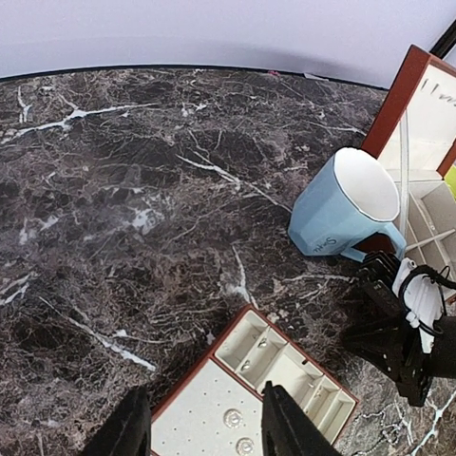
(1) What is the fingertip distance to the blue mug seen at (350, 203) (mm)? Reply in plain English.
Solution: The distance from the fingertips to the blue mug seen at (350, 203) is 217 millimetres.
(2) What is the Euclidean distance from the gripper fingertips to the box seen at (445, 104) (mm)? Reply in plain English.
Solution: Measured at the fingertips, my distance to the box seen at (445, 104) is 443 millimetres.
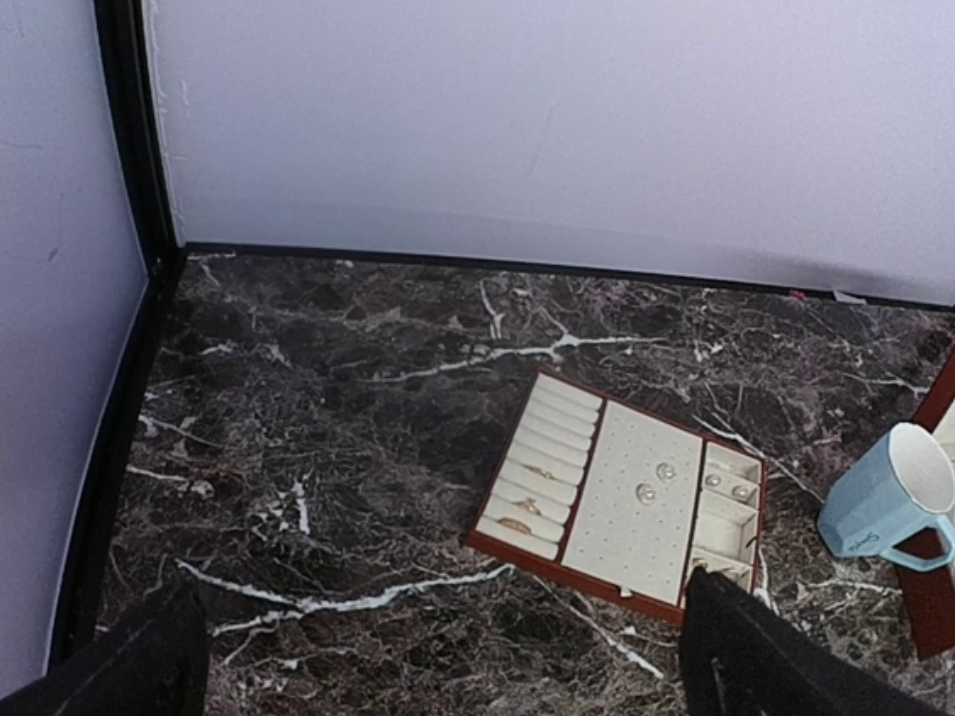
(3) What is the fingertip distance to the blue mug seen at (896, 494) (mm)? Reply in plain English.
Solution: The distance from the fingertips to the blue mug seen at (896, 494) is 403 millimetres.
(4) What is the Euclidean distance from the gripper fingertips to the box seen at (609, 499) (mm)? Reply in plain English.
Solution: Measured at the fingertips, my distance to the box seen at (609, 499) is 323 millimetres.
